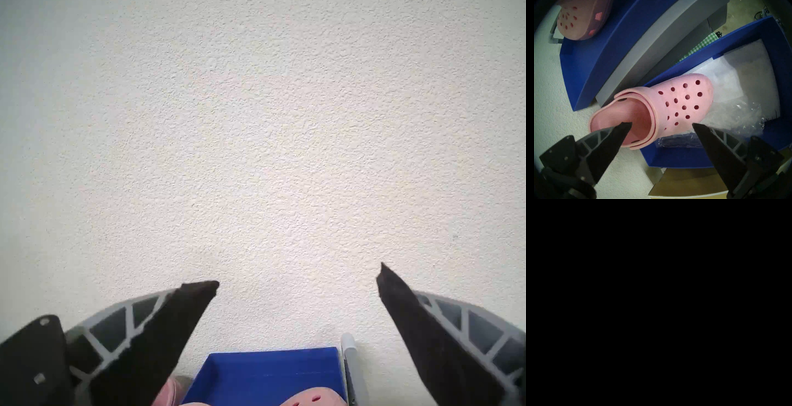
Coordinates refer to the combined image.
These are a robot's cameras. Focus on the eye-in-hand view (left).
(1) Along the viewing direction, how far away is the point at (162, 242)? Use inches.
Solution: Looks like 13.6 inches.
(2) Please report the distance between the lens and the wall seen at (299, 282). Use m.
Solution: The camera is 0.319 metres from the wall seen at (299, 282).
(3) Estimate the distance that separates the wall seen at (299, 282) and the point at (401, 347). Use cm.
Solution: Looks like 16.1 centimetres.
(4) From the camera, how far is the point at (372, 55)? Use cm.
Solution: Estimated at 26.9 centimetres.
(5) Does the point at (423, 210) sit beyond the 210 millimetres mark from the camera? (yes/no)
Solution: yes
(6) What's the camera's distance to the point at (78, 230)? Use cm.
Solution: The camera is 37.1 centimetres from the point at (78, 230).
